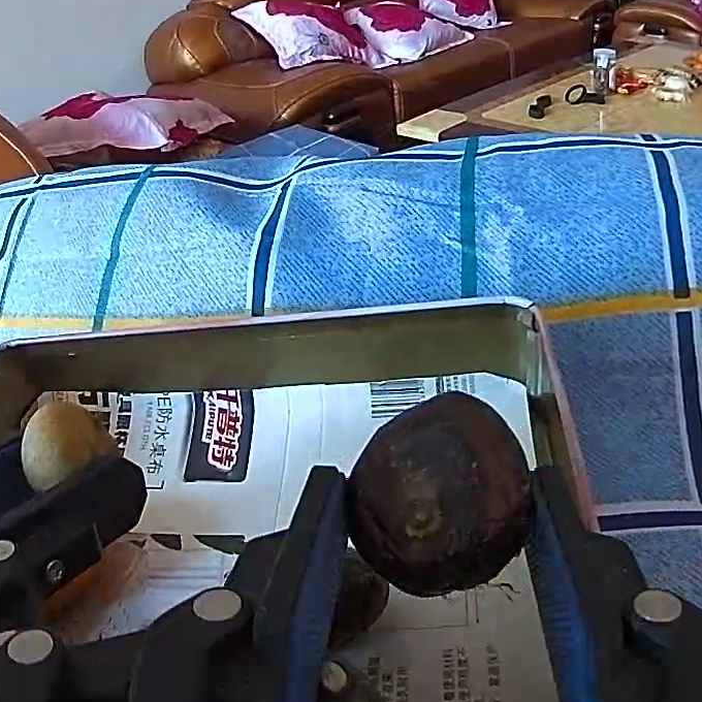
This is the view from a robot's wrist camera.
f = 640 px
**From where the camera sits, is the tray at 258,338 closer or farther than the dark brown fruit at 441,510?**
Farther

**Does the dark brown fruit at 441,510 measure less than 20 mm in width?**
No

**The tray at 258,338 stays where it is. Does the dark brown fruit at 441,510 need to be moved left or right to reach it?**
Left

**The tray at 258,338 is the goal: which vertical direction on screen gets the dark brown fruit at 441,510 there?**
Up

